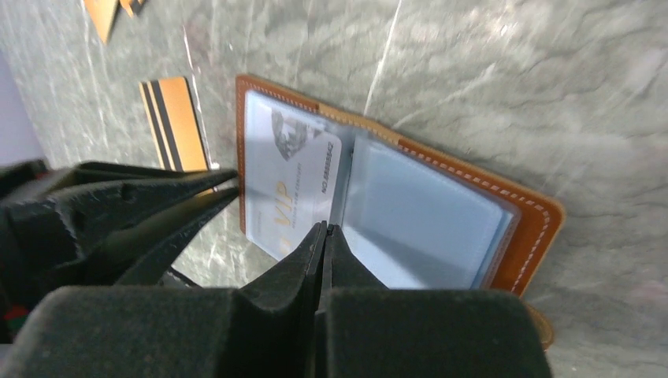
Q1. how far away is point (598,333) from point (380,145)
1. 3.9in 2. 1.2in 3. 2.6in 4. 1.7in
A1. 1

Q2. how far away is point (425,157) from point (286,90)
1. 3.0in 2. 4.4in
A2. 1

Q3. how far away is point (263,63) from point (346,54)
1. 2.0in 2. 1.0in
A3. 1

Q4. If I'm looking through this camera, how far away is point (425,157)?
1. 10.0in 2. 5.0in
A4. 2

Q5. So how far away from us is point (380,145) in this picture?
1. 5.4in 2. 7.7in
A5. 1

Q6. Of the two, point (598,333) and point (286,90), which is closest to the camera?
1. point (286,90) 2. point (598,333)
A6. 2

